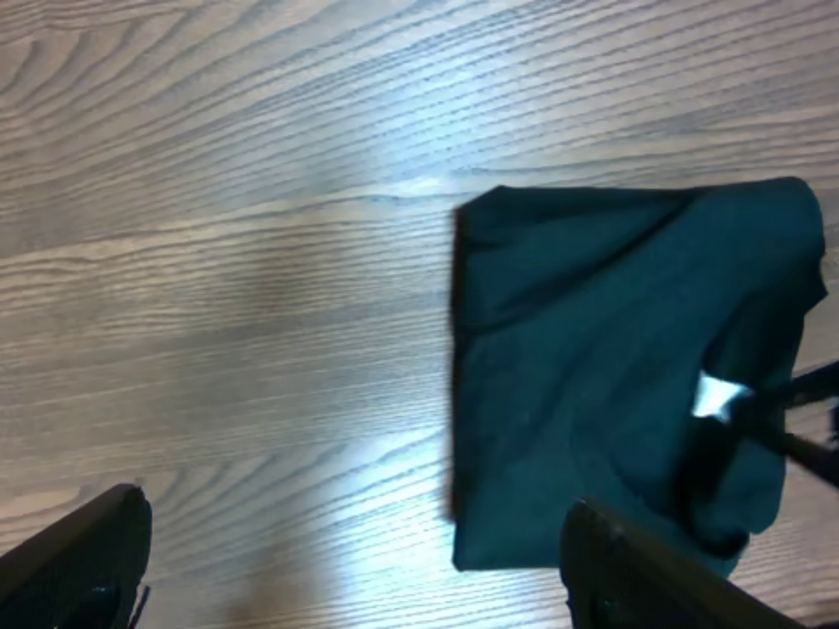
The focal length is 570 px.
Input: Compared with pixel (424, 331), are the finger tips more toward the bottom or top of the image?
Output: Bottom.
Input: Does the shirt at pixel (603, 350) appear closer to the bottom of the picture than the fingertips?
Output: No.
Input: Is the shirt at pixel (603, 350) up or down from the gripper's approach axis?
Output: Down.
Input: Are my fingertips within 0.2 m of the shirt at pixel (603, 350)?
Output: No.
